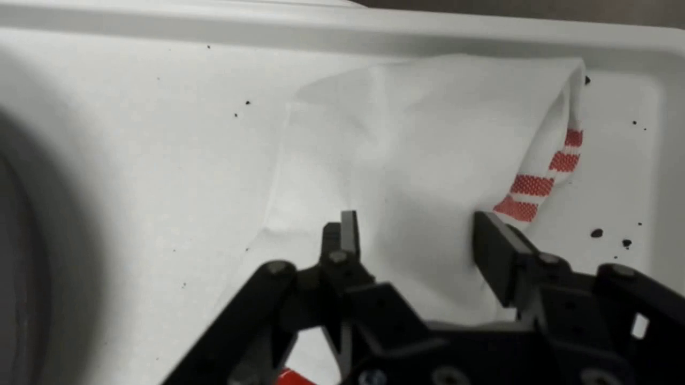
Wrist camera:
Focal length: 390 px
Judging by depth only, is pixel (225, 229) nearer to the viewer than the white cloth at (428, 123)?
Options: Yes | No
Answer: No
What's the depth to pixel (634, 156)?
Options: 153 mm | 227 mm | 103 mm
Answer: 227 mm
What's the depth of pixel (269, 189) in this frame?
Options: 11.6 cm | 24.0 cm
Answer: 24.0 cm
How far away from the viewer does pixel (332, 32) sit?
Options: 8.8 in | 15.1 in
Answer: 8.8 in
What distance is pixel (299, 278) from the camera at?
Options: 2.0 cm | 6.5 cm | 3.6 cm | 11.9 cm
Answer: 11.9 cm
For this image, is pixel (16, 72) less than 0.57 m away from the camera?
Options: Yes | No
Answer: Yes
